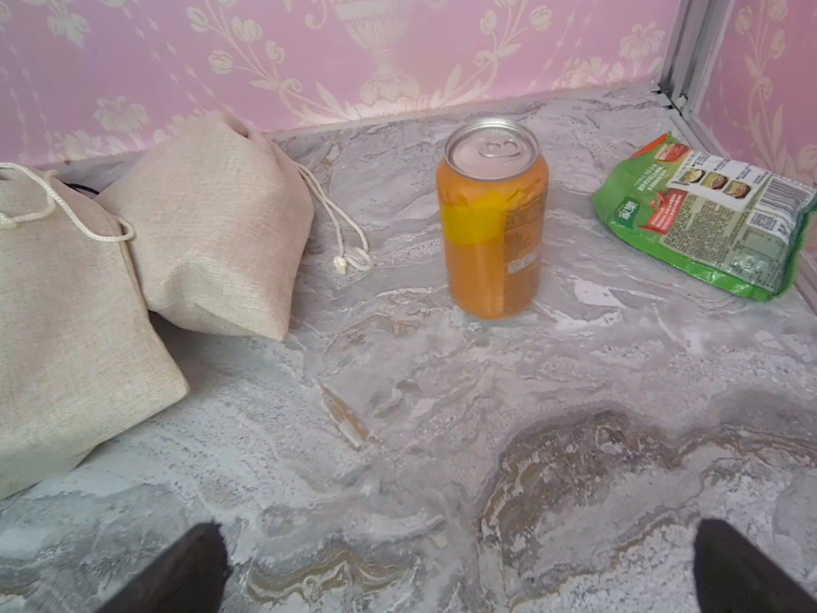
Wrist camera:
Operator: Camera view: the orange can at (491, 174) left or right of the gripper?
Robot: right
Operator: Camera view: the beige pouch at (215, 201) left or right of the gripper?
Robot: left
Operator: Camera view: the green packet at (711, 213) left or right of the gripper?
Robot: right
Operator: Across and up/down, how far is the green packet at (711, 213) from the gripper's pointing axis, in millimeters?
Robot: right: 189 mm / down: 33 mm
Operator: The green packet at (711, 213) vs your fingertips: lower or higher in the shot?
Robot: higher
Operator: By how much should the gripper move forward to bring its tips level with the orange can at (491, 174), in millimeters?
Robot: 188 mm
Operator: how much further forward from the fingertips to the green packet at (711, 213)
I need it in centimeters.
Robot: 27.7 cm
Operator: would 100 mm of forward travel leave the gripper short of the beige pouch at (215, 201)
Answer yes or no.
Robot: yes
